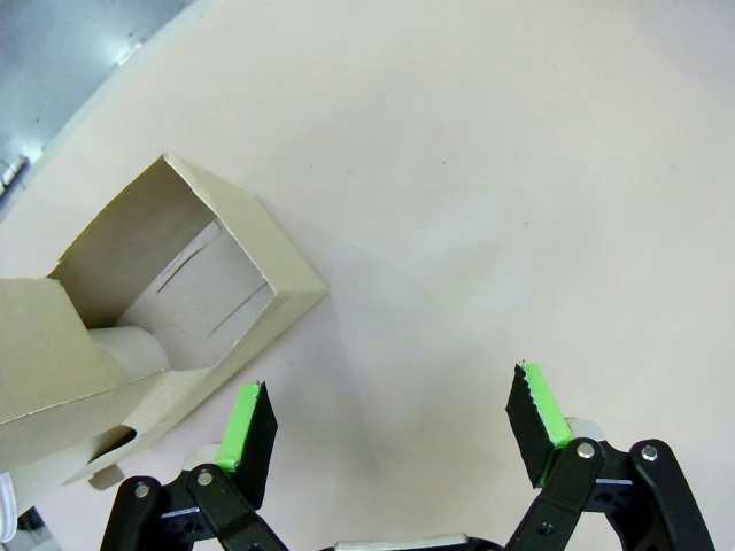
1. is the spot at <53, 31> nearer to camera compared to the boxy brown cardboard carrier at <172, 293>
no
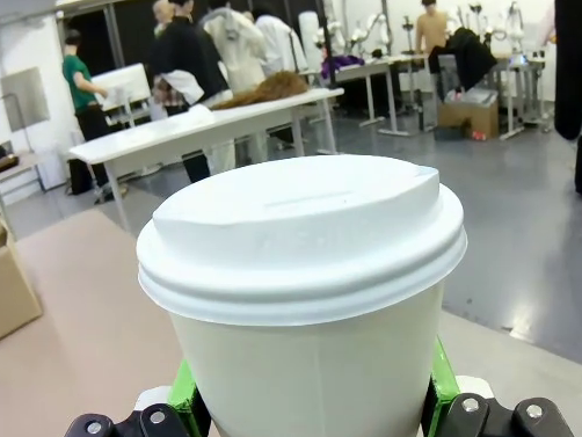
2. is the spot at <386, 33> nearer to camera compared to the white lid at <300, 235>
no
